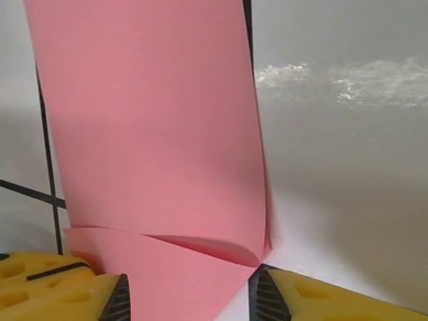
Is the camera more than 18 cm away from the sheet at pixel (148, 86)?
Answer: No
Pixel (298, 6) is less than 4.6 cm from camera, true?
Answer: No
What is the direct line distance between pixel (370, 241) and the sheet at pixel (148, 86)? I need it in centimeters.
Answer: About 7.5 cm
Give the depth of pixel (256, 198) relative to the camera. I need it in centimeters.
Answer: About 11.4 cm
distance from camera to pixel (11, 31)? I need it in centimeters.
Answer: About 17.5 cm
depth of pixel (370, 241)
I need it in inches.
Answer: About 3.9 in
